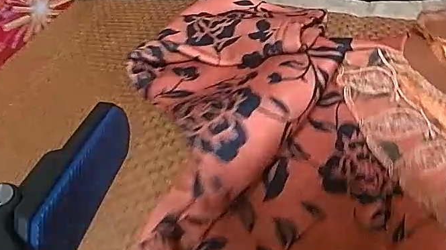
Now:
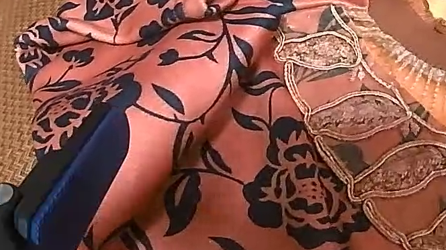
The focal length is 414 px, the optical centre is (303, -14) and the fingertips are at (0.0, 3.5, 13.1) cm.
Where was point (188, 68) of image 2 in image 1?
[289, 86]
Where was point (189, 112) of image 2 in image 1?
[291, 116]
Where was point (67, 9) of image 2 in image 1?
[169, 34]
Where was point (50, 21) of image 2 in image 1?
[161, 43]
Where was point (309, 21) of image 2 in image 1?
[361, 59]
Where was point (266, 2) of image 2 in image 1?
[334, 43]
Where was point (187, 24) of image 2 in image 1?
[282, 55]
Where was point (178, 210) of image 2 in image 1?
[272, 184]
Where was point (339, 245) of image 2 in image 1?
[384, 206]
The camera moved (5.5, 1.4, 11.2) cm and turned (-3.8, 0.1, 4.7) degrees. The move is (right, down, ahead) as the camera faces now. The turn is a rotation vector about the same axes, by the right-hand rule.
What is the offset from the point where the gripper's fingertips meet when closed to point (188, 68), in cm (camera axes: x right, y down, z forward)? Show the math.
Match in image 1: (289, 86)
Lens distortion: small
Corrected for the turn = (289, 86) rotated by (3.8, -0.1, -4.7) degrees = (295, 58)
Parallax in x = 295 - 188 = 107 px
Pixels from centre = 295 - 303 = -8 px
Depth = (focal length * move right - pixels from centre * move ahead) / parallax = (414 * 5.5 - (-8) * 11.2) / 107 = (2277 - (-89.6)) / 107 = 2366.6 / 107 = 22.1 cm
Right of the camera ≈ -6.4 cm
Down from the camera ≈ 4.6 cm
Offset = (right, down, depth) - fingertips = (-6.4, 4.6, 22.1) - (0.0, 3.5, 13.1) = (-6.4, 1.1, 9.0) cm
Between the fingers? no
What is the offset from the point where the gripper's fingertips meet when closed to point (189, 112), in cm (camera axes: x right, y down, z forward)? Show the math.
Match in image 1: (291, 116)
Lens distortion: too large to triangulate
Depth ≈ 20.0 cm
Right of the camera ≈ -5.9 cm
Down from the camera ≈ 6.5 cm
Offset = (right, down, depth) - fingertips = (-5.9, 6.5, 20.0) - (0.0, 3.5, 13.1) = (-5.9, 3.0, 6.9) cm
Between the fingers? no
